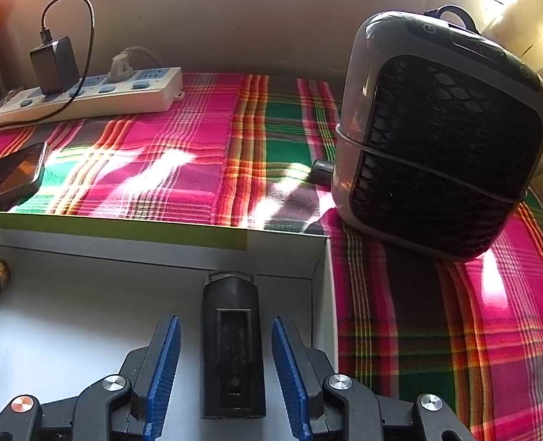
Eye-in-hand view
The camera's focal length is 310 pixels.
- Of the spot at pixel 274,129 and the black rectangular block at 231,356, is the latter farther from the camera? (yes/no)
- No
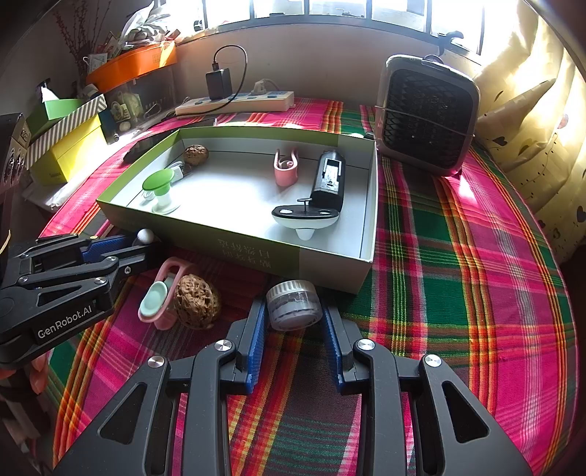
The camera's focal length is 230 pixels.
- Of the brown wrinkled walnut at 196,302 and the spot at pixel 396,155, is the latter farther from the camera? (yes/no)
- Yes
